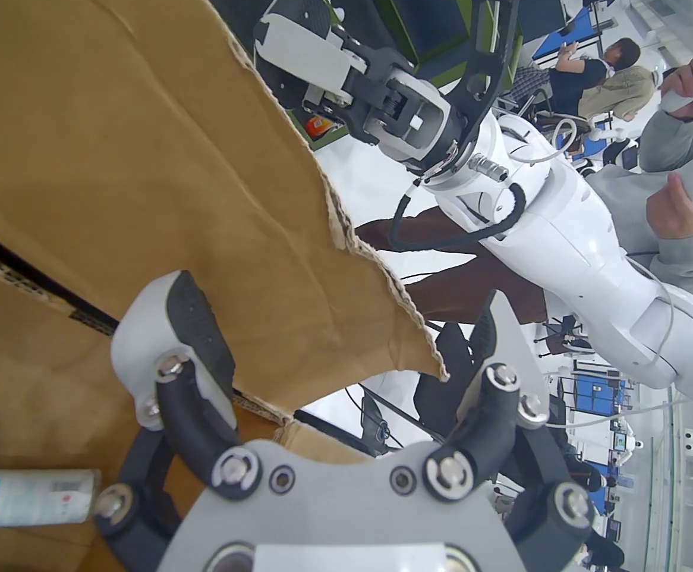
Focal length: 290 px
In this picture, how far from the camera is pixel <541, 343>, in meters?
4.329m.
Does pixel <490, 195> appear closer to the camera than pixel <372, 71> in this picture? Write 1 for yes and 0 for no.
0
What depth does the camera see pixel <478, 28> at, in meters?
0.177m.
